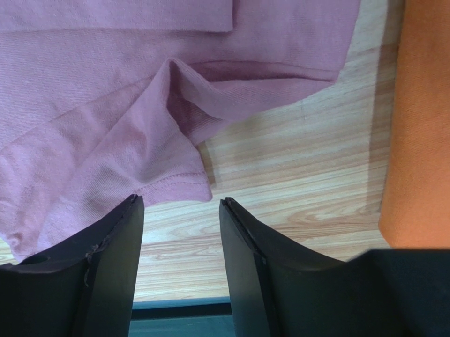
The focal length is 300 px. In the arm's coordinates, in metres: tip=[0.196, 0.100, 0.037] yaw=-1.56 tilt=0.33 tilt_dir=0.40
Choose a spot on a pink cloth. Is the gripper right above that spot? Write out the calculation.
Pink cloth: at (58, 97)
Where the gripper would land: (184, 176)
Gap right in the image: about -0.066 m
Gap up in the image: about 0.043 m
Image right, in the arm's axes = (cos(yaw), sin(yaw)) = (cos(-1.56), sin(-1.56)) = (0.011, -1.000)
Image up, in the arm's axes = (-sin(yaw), cos(yaw)) = (1.000, 0.011)
Move = gap right * image right + gap up * image up = -0.066 * (0.011, -1.000) + 0.043 * (1.000, 0.011) = (0.042, 0.066) m
Goal = tip + move = (0.196, 0.100) + (0.042, 0.066) = (0.238, 0.166) m
Length of the move = sqrt(0.042^2 + 0.066^2) = 0.078 m
Lined up (within 0.02 m)? 0.078 >= 0.02, so no
